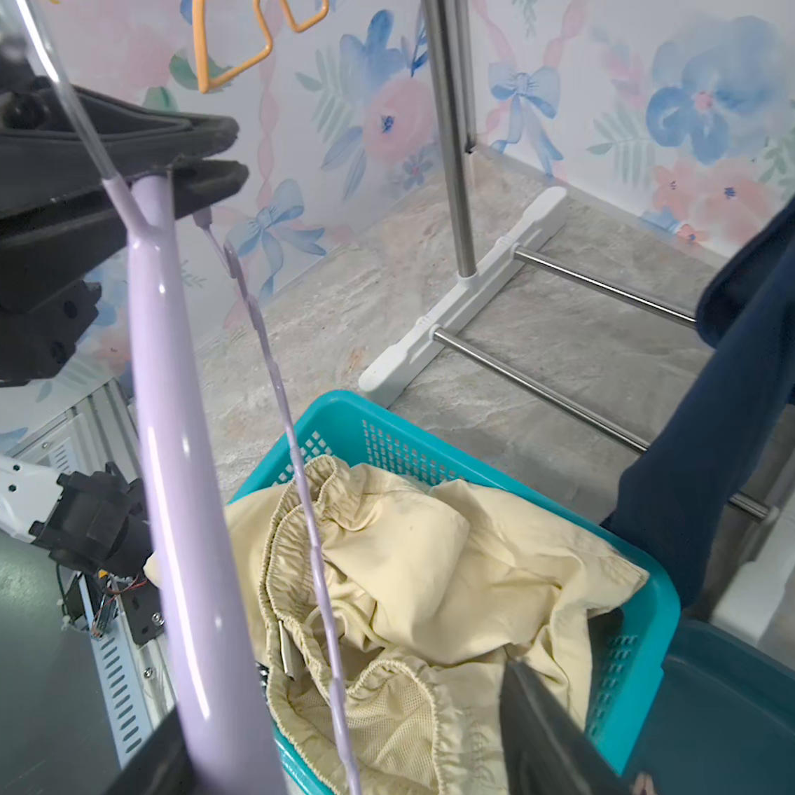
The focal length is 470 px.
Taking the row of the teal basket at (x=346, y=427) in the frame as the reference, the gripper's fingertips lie below it.
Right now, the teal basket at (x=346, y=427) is 0.41 m from the gripper tips.
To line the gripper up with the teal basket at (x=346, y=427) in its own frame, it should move 0.04 m to the left and 0.14 m down.
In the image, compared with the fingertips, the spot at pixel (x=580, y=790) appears lower.
